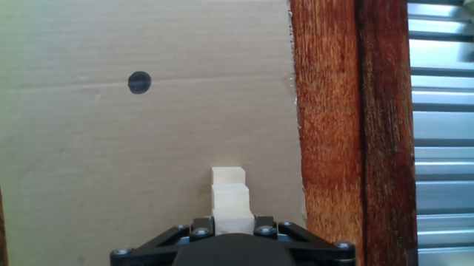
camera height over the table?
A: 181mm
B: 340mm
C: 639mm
B: 340mm
